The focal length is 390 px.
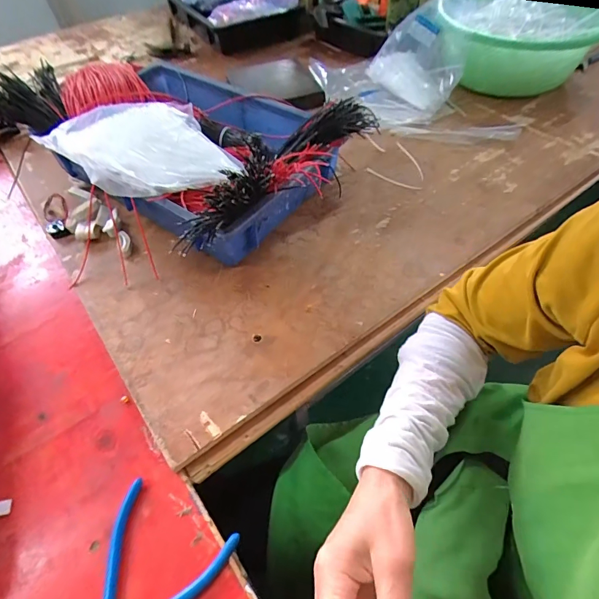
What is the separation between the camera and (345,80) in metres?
0.820

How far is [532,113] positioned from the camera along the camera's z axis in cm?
74.9

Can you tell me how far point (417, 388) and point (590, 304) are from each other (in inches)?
5.90

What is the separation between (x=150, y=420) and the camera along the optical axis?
1.367 feet

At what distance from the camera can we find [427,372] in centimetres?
36.6

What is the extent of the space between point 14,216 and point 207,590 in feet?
2.024

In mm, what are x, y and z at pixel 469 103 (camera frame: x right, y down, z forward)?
(333, -384, 765)

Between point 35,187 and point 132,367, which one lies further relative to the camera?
point 35,187

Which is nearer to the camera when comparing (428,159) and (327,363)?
(327,363)

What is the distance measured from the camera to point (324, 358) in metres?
0.459

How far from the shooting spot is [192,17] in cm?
100.5

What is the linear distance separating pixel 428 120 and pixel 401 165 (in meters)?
0.154

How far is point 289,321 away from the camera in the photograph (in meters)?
0.488

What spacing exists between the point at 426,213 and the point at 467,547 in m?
0.423

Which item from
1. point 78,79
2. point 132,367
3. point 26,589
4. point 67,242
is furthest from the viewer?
point 78,79

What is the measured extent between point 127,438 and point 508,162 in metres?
0.702

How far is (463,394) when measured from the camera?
38.0cm

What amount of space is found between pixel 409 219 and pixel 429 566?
430mm

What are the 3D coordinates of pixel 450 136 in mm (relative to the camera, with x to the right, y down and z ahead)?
(268, -290, 695)

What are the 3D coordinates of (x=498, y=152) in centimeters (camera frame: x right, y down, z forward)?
(34.2, -25.3, 67.2)

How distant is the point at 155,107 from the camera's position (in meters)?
0.603

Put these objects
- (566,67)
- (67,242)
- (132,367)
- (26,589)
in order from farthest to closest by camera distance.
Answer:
1. (566,67)
2. (67,242)
3. (132,367)
4. (26,589)

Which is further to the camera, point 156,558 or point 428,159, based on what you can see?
point 428,159
